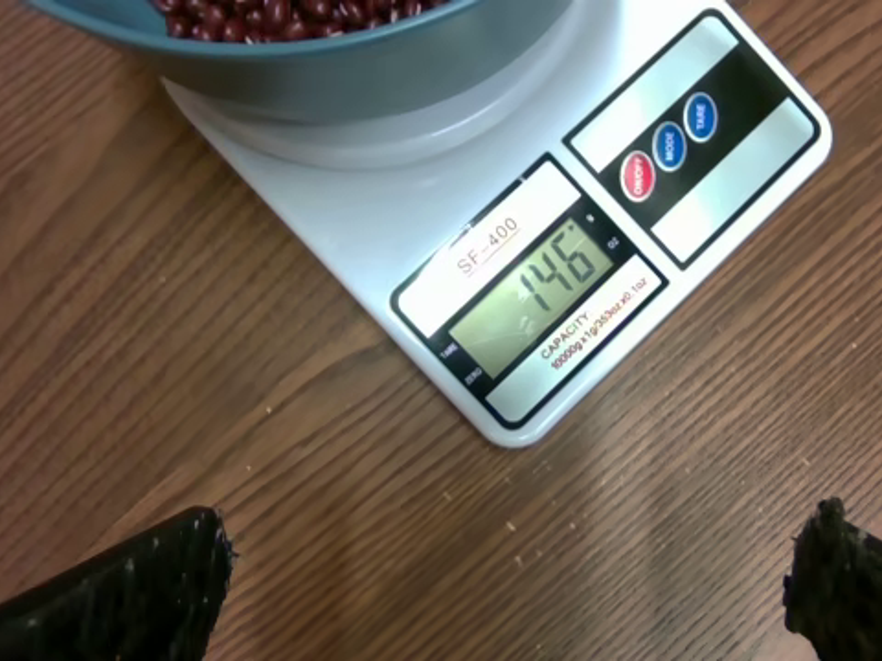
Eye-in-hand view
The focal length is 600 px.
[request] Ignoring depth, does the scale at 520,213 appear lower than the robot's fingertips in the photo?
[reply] No.
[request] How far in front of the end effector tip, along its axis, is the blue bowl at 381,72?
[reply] That'd be 6.0 centimeters.
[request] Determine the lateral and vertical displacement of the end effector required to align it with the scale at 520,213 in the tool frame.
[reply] It's 0.1 centimeters right and 2.5 centimeters up.
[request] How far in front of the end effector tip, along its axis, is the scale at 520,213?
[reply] That'd be 10.8 centimeters.
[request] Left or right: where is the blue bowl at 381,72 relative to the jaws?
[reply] From what I can see, left.
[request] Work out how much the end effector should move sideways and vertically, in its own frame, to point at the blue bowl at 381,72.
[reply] Shift 2.7 centimeters left and 6.7 centimeters up.
